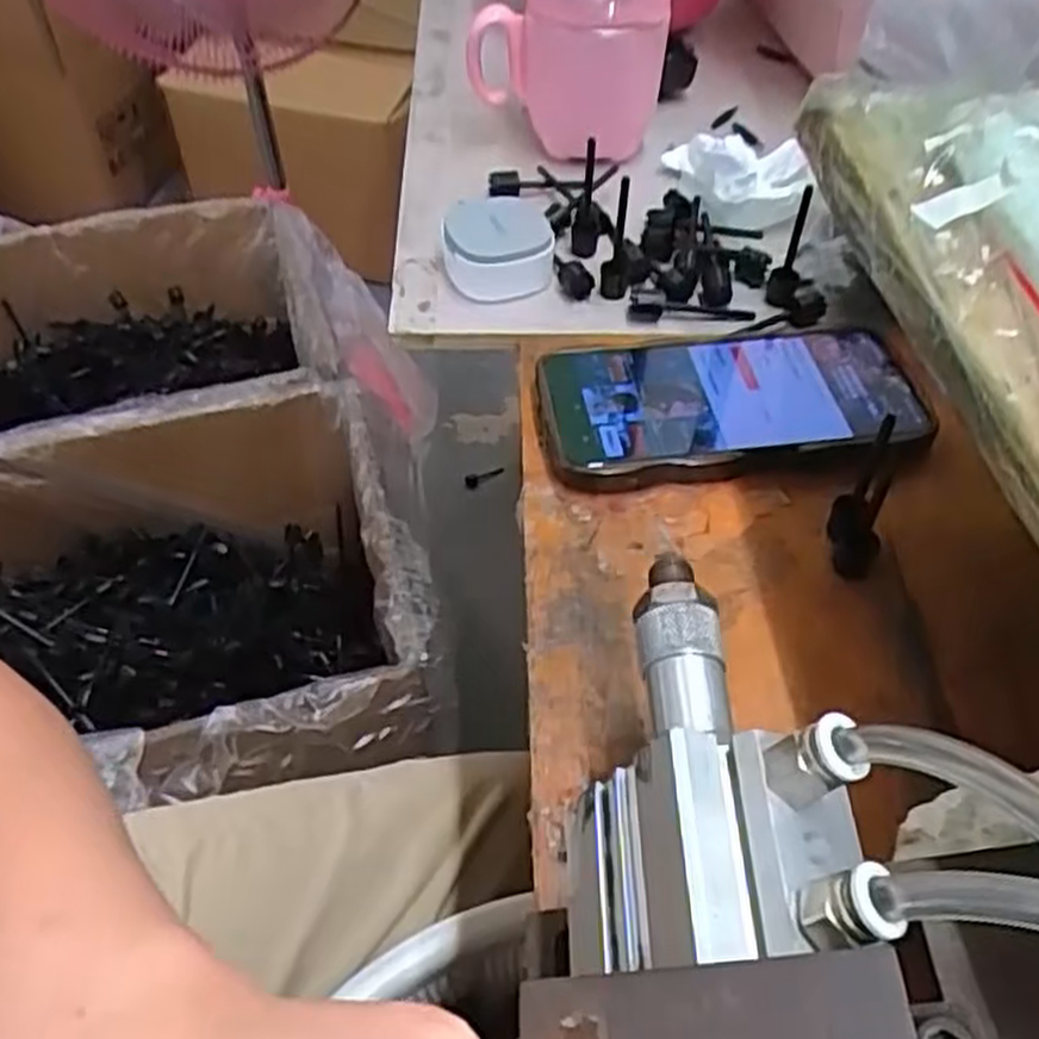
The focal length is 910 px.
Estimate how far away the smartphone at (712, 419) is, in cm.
40.3
